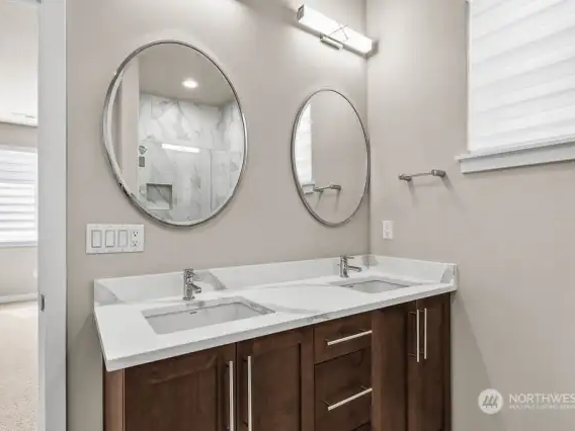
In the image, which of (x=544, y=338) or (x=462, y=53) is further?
(x=462, y=53)

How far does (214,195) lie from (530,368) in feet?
5.27

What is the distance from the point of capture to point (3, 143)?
15.2ft

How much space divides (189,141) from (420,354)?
1.45 m

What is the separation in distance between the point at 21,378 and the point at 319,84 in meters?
2.93

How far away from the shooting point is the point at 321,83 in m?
2.05

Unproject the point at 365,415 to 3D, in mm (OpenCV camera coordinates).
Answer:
(322, 825, 1426)

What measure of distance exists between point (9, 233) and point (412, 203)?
5467 mm

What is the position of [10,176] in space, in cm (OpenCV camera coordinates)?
(-389, -55, 472)

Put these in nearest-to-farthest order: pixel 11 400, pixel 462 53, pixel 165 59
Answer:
pixel 165 59, pixel 462 53, pixel 11 400

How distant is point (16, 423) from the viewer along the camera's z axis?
1922mm

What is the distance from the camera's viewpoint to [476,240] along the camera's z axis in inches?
68.0

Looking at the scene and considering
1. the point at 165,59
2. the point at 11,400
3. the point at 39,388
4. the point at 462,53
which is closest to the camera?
the point at 39,388

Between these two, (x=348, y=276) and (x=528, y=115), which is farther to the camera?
(x=348, y=276)

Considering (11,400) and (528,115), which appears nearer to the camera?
(528,115)

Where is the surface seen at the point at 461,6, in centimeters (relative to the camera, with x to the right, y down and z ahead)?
(89, -107, 179)

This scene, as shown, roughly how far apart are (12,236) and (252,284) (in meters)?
4.90

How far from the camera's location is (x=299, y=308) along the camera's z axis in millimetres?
1291

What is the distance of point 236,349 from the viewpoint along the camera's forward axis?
1045 millimetres

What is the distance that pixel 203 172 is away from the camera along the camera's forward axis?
1578 mm

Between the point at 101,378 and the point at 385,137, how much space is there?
1938mm

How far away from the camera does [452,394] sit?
1802 millimetres

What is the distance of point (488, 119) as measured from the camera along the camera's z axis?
1.69 m
